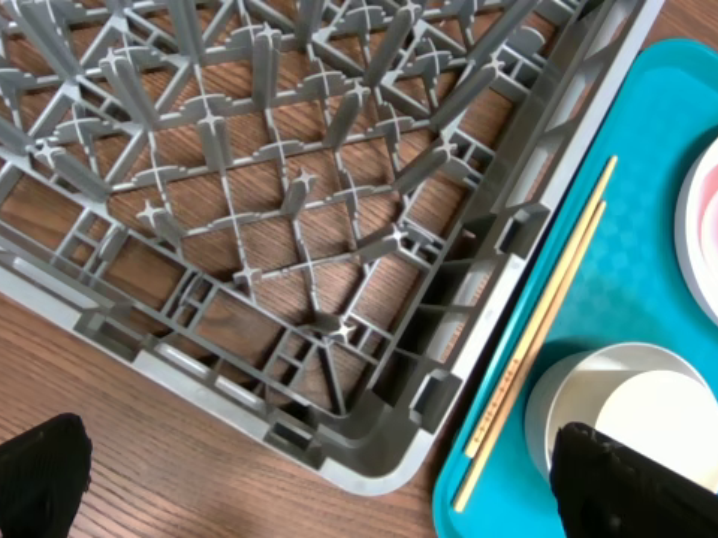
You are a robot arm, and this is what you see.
Q1. In the photo, does the grey dish rack seen at (359, 438) lie right or left of the big teal serving tray seen at (688, 91)?
A1. left

Q2. Considering only the vertical axis of the image, is the big teal serving tray seen at (688, 91) down or up from the grey dish rack seen at (359, 438)?
A2. up

Q3. So if the arm pushes the gripper 500 millimeters forward, do the fingertips end up past the big teal serving tray seen at (688, 91) or not?
A3. yes

Q4. Does pushing the gripper 250 millimeters ahead make its fingertips undershoot the grey dish rack seen at (359, 438)?
A4. no

